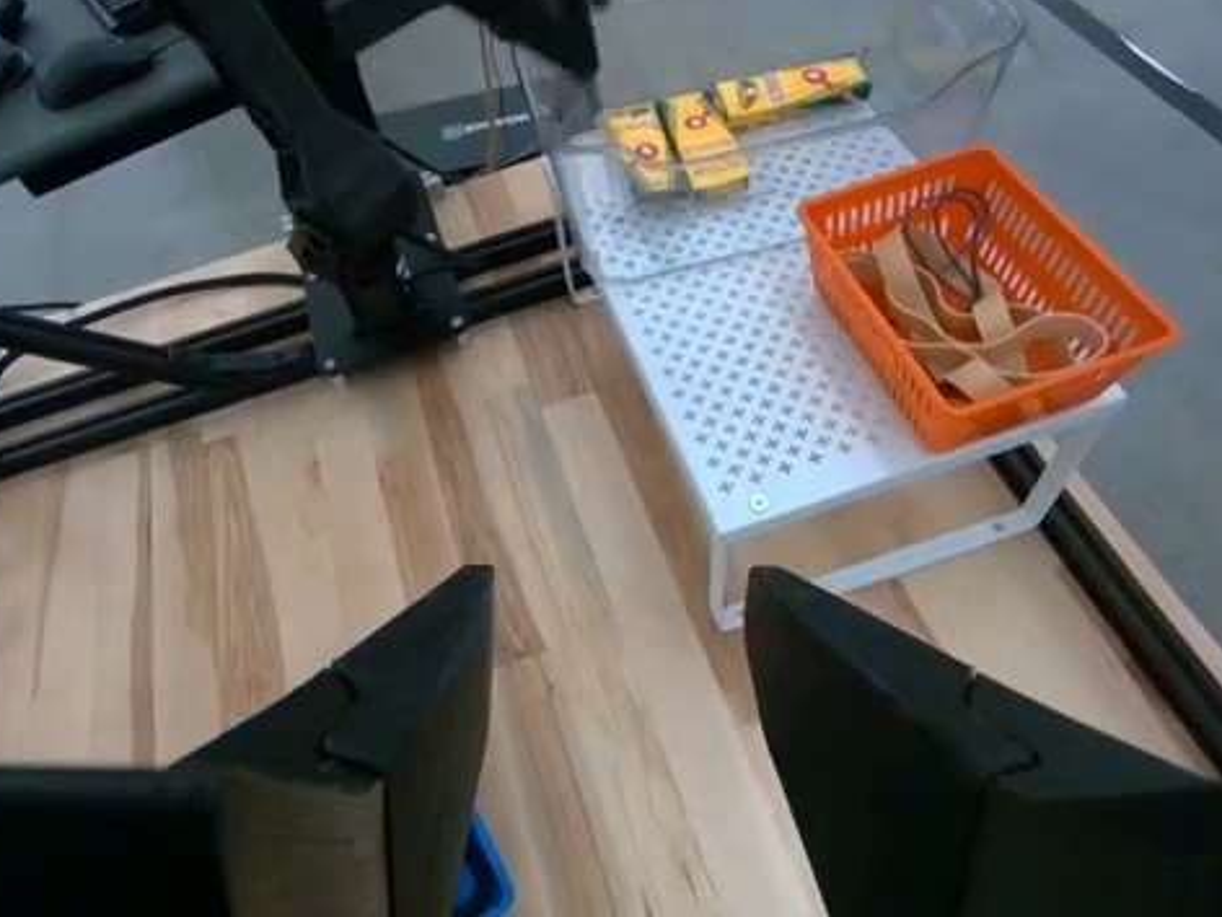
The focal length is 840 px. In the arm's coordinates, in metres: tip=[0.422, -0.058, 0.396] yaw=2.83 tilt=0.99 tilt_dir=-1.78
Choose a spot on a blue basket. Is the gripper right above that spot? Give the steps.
Blue basket: at (485, 874)
Going straight down, the gripper lands: below the picture
Gap right in the picture ≈ -0.105 m
Gap up in the picture ≈ 0.035 m
Picture right, in the arm's axes = (cos(yaw), sin(yaw)) = (cos(2.83), sin(2.83)) = (-0.952, 0.307)
Picture up, in the arm's axes = (-sin(yaw), cos(yaw)) = (-0.307, -0.952)
Move = gap right * picture right + gap up * picture up = -0.105 * (-0.952, 0.307) + 0.035 * (-0.307, -0.952) = (0.089, -0.066) m
Target = tip + move = (0.422, -0.058) + (0.089, -0.066) = (0.511, -0.124) m
Length of the move = sqrt(0.089^2 + (-0.066)^2) = 0.111 m
Lined up (within 0.02 m)? 0.111 >= 0.02, so no
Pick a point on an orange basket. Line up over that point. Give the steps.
Orange basket: at (1055, 273)
Going straight down, the gripper lands: below the picture
Gap right in the picture ≈ 0.215 m
Gap up in the picture ≈ 0.275 m
Picture right, in the arm's axes = (cos(yaw), sin(yaw)) = (cos(2.83), sin(2.83)) = (-0.952, 0.307)
Picture up, in the arm's axes = (-sin(yaw), cos(yaw)) = (-0.307, -0.952)
Move = gap right * picture right + gap up * picture up = 0.215 * (-0.952, 0.307) + 0.275 * (-0.307, -0.952) = (-0.289, -0.196) m
Target = tip + move = (0.422, -0.058) + (-0.289, -0.196) = (0.133, -0.254) m
Length of the move = sqrt((-0.289)^2 + (-0.196)^2) = 0.349 m
Lined up to begin with (within 0.02 m)? 0.349 >= 0.02, so no
